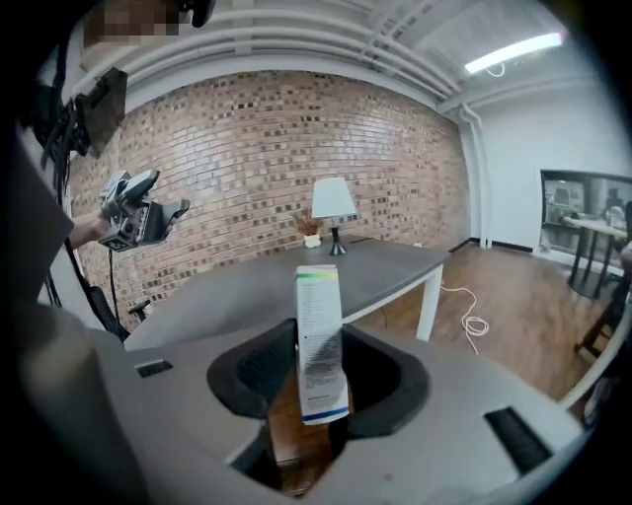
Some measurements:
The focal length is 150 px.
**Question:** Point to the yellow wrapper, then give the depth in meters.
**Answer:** Can't see any yellow wrapper

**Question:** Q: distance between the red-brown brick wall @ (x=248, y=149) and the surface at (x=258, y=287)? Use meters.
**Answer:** 1.018 m

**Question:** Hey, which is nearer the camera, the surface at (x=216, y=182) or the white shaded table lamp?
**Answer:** The white shaded table lamp

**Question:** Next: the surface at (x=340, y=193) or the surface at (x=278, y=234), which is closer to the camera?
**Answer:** The surface at (x=340, y=193)

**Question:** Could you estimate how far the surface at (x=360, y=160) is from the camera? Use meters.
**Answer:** 1.202 m

